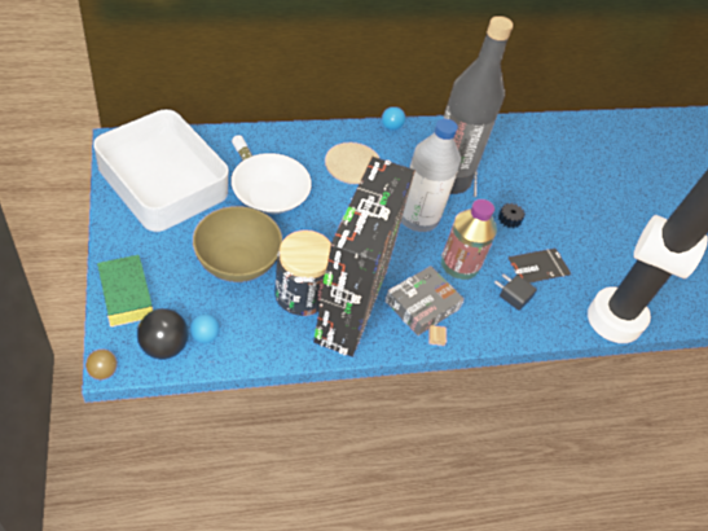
1. Camera distance of the ball at <101, 364>?
3.0 feet
2. how far away is the jar at <300, 272> from the camera in this shot
3.2 feet
3. How far is the bottle at <478, 102> from me, looking through this camera?
3.6 feet
4. Estimate the distance that separates the ball at <101, 364> and pixel <425, 389>.
3.5 feet
